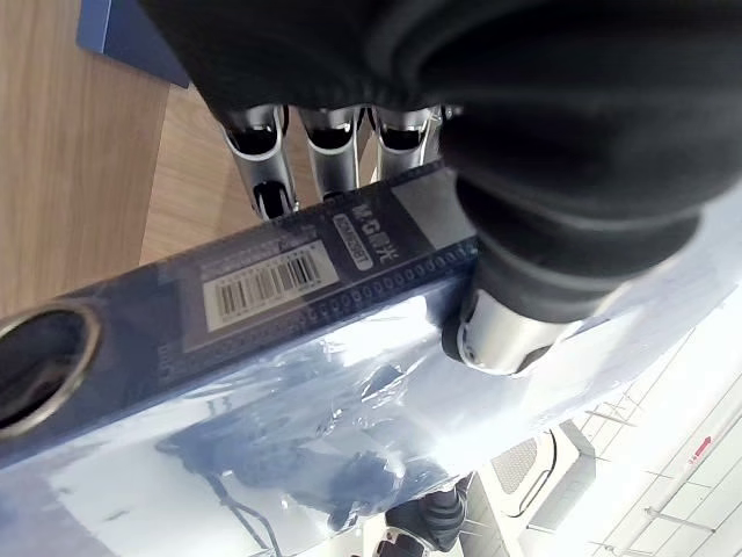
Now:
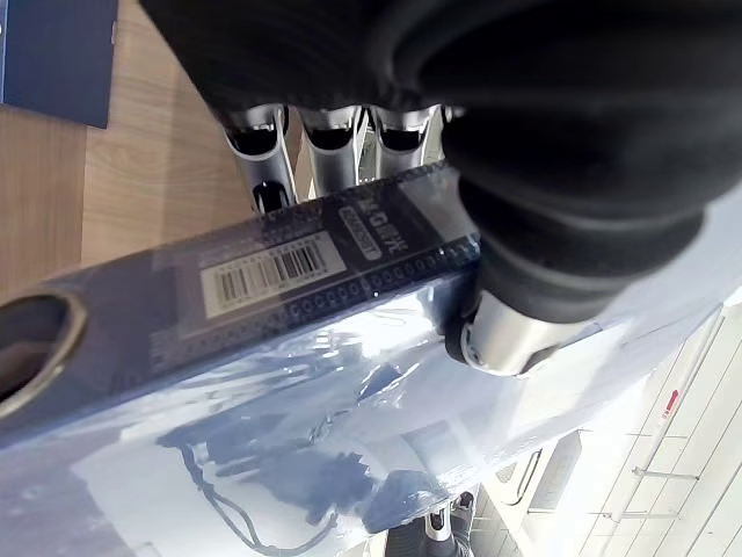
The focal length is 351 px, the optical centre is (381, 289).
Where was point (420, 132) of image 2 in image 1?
on the gripper
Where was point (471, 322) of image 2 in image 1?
on the gripper
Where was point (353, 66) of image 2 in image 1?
on the gripper
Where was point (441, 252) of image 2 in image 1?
moved
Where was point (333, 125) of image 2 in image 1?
on the gripper
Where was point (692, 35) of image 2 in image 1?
on the gripper
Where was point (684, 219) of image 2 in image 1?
on the gripper
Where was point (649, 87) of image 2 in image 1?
on the gripper
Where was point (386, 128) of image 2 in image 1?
on the gripper
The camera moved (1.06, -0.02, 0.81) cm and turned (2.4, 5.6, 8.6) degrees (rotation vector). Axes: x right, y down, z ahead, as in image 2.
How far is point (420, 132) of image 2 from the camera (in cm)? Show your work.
Same point in image 1: it moves with the camera, so can't triangulate
Estimated depth ≈ 11.5 cm
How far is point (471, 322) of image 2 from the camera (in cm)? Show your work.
Same point in image 1: it moves with the camera, so can't triangulate
Estimated depth ≈ 9.1 cm
